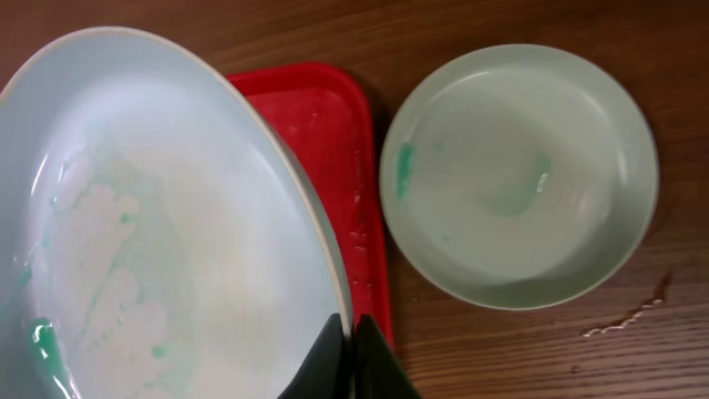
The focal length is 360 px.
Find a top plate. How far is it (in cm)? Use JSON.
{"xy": [521, 160], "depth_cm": 27.1}
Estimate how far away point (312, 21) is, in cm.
29.8
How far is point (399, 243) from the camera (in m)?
0.27
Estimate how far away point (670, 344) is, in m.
0.26
